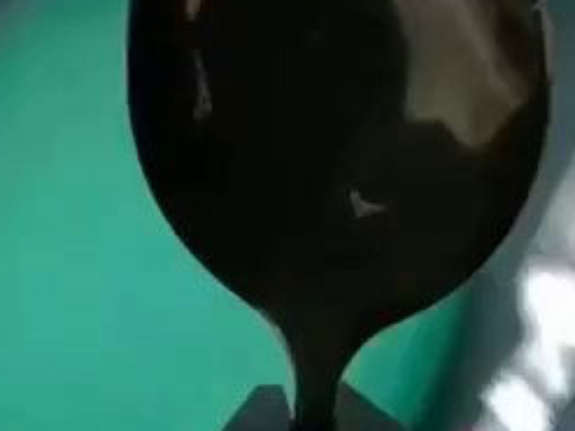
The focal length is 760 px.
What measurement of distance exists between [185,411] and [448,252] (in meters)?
0.173

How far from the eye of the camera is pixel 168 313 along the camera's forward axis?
266 mm

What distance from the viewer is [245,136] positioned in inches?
3.62

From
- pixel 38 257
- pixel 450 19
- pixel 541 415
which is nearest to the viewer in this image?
pixel 450 19

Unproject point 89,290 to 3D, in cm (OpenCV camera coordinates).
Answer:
(-7.6, 2.9, 28.3)

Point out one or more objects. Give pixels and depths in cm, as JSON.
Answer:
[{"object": "spoon", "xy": [336, 85], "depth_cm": 9.1}]

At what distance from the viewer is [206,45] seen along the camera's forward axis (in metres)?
0.091

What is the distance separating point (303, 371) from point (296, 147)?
2.7 centimetres

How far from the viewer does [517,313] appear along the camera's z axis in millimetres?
227

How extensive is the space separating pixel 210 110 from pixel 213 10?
0.011 meters

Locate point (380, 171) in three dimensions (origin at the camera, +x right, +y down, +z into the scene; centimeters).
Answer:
(1.1, -0.5, 9.3)

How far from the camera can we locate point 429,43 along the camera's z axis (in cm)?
9.1

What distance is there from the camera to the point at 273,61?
0.091 meters

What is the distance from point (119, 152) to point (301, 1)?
0.227 metres

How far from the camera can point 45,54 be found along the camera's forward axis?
0.318 m

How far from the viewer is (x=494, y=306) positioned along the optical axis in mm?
230

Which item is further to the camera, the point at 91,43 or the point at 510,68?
the point at 91,43

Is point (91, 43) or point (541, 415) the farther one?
point (91, 43)
